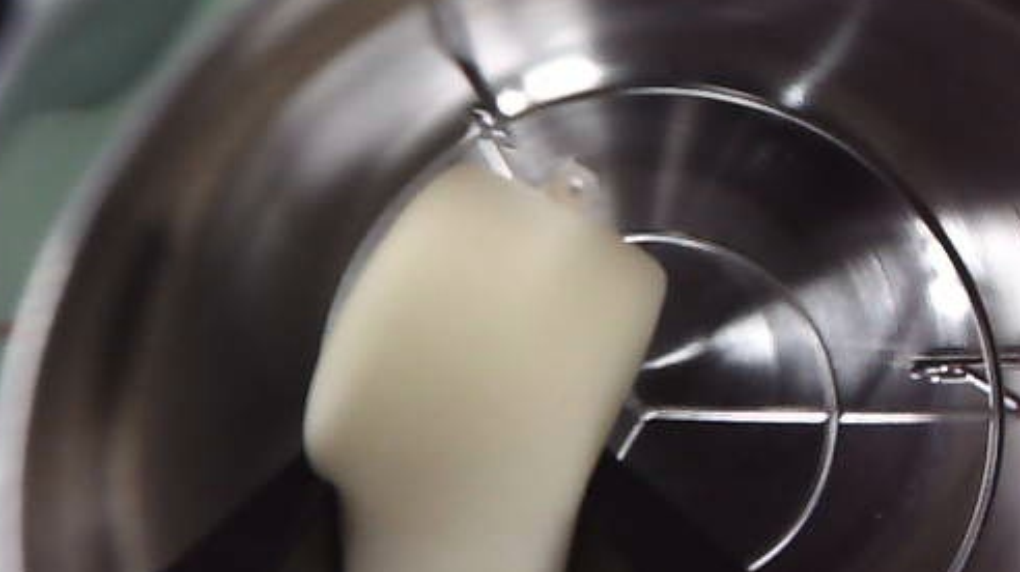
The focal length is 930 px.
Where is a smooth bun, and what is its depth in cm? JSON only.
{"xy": [477, 425], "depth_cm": 9.5}
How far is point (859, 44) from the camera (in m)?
0.150
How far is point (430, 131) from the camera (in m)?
0.169
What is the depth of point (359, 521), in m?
0.097
